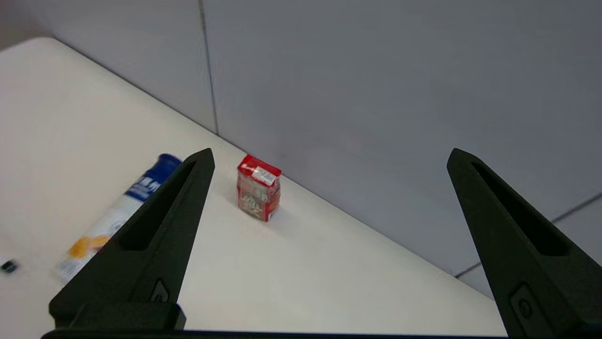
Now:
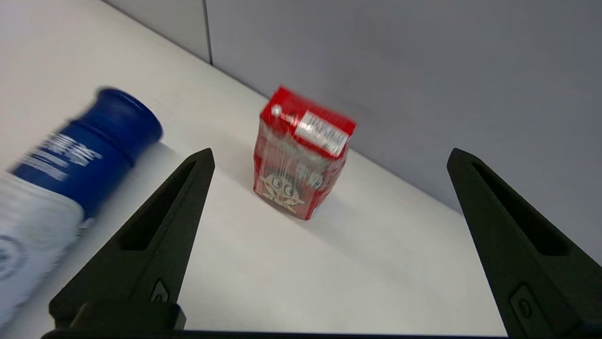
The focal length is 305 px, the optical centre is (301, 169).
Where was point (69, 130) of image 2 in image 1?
[149, 175]
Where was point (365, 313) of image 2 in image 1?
[294, 271]
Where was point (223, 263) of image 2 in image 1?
[220, 243]
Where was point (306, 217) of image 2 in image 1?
[266, 220]
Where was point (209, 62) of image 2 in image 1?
[216, 134]
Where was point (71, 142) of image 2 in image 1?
[151, 180]
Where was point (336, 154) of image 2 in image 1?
[269, 184]
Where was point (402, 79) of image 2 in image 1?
[310, 147]
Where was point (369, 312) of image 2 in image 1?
[297, 270]
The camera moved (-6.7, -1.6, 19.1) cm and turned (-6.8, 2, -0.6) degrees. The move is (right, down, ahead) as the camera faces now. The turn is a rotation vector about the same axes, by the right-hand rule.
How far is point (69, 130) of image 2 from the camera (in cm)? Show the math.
Match in image 1: (149, 175)
Lens distortion: small
Corrected for the turn = (149, 175) rotated by (6.8, -2, 0.6) degrees = (135, 137)
Shift in x = 135 - 69 = 66 px
Pixels from centre = 135 - 301 = -166 px
Depth = (focal length * move right - pixels from centre * move ahead) / shift = (305 * (-6.7) - (-166) * 19.1) / 66 = (-2043.5 - (-3170.6)) / 66 = 1127.1 / 66 = 17.1 cm
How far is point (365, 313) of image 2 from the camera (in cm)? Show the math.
Match in image 1: (294, 271)
Lens distortion: small
Corrected for the turn = (294, 271) rotated by (6.8, -2, 0.6) degrees = (283, 232)
Shift in x = 283 - 365 = -82 px
Pixels from centre = 283 - 301 = -18 px
Depth = (focal length * move right - pixels from centre * move ahead) / shift = (305 * (-6.7) - (-18) * 19.1) / (-82) = (-2043.5 - (-343.8)) / (-82) = -1699.7 / (-82) = 20.7 cm
